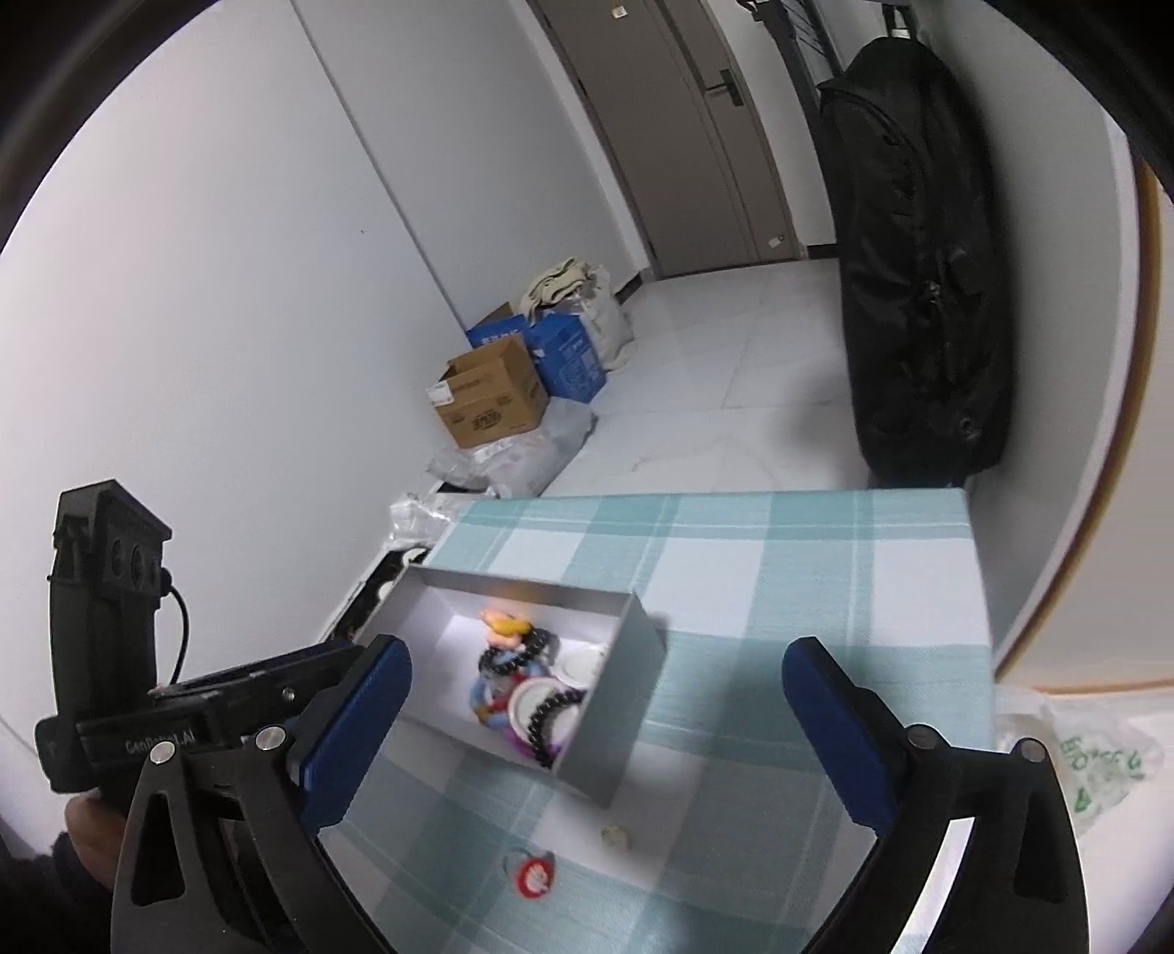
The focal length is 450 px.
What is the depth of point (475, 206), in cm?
130.4
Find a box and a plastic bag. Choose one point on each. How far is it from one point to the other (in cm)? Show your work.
Box: pixel (491, 395), depth ≈ 113.9 cm
Plastic bag: pixel (519, 465), depth ≈ 112.9 cm
Difference in the image plane ≈ 20.4 cm
Depth difference = 113.9 − 112.9 = 1.0 cm
Total distance = √(difference in the image plane² + depth difference²) = √(20.4² + 1.0²) = 20.4 cm
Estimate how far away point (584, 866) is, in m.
0.170
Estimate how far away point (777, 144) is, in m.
1.501
